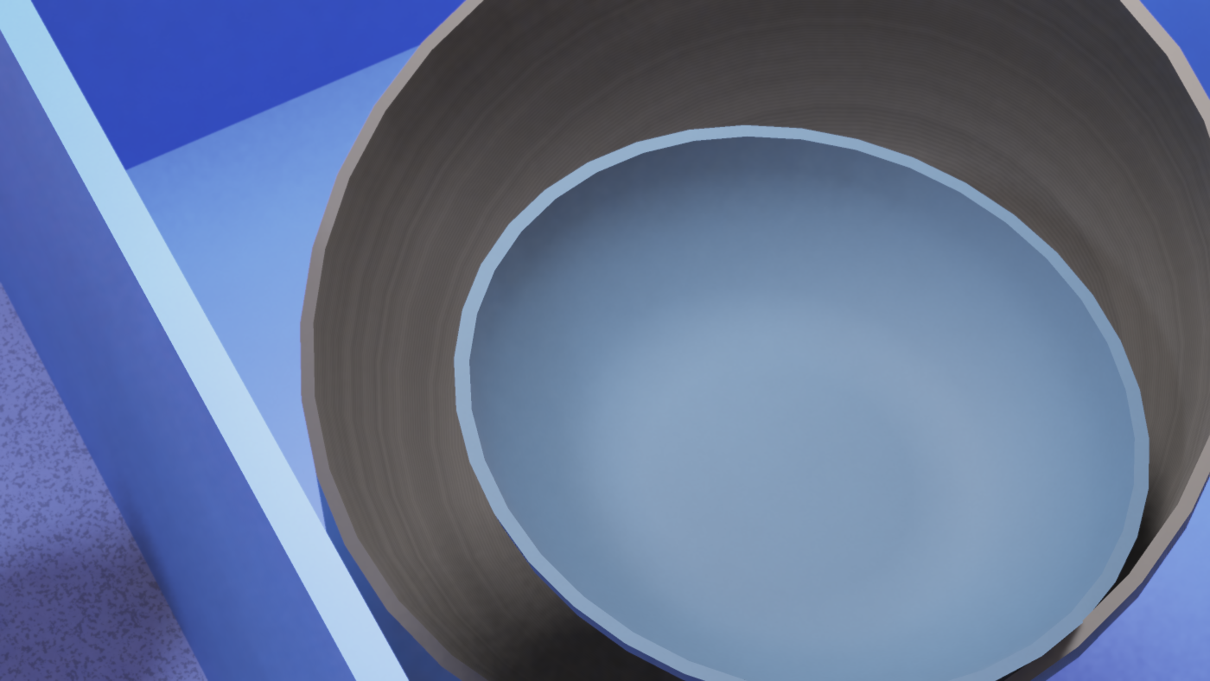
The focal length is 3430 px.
The Euclidean distance from the bowl at (x=800, y=412) to the surface at (x=303, y=442) measures 214mm.
Comparing how far the surface at (x=142, y=149) and the surface at (x=776, y=385) are from the camera, the farther is the surface at (x=142, y=149).
From where the picture was taken, the surface at (x=1129, y=633) is about 854mm away.
The straight-line distance between the surface at (x=776, y=385) and the surface at (x=1077, y=160) is 87mm.
The surface at (x=1077, y=160) has a depth from the camera of 741mm.
From the viewpoint of this photo, the bowl at (x=800, y=412) is 709mm away.
